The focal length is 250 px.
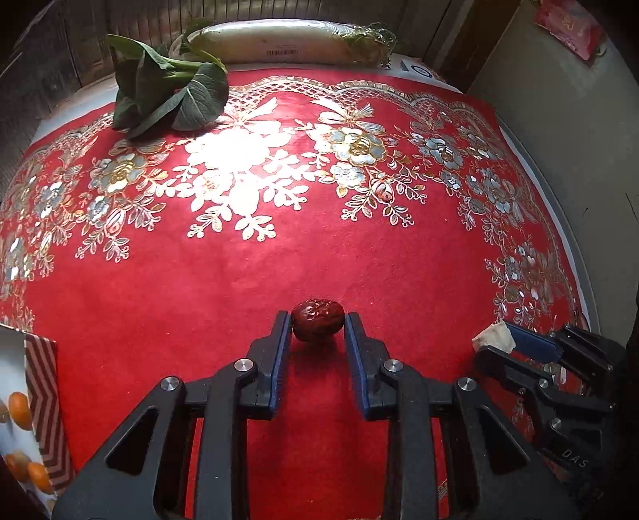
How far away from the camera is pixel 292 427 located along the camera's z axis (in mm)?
115

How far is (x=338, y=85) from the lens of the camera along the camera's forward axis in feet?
0.804

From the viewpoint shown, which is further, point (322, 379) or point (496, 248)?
point (496, 248)

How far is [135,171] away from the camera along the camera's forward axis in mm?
158

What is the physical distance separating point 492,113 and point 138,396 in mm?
608

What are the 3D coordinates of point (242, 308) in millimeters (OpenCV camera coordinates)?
(-43, 27, 138)

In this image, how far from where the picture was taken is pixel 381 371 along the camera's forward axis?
7.6 cm

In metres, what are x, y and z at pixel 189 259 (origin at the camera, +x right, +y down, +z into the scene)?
(-0.081, -0.001, 0.143)

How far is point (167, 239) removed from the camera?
0.144 metres

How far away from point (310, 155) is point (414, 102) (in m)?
0.202

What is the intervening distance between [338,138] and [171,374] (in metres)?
0.225

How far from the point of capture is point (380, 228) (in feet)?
0.575

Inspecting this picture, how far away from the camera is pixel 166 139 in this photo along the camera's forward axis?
0.572 ft

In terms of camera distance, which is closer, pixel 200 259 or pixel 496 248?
pixel 200 259

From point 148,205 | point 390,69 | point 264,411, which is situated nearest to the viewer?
point 264,411

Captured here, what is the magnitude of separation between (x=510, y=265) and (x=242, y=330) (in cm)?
24.4

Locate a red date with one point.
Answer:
(318, 325)

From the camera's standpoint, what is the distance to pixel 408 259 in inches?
6.69
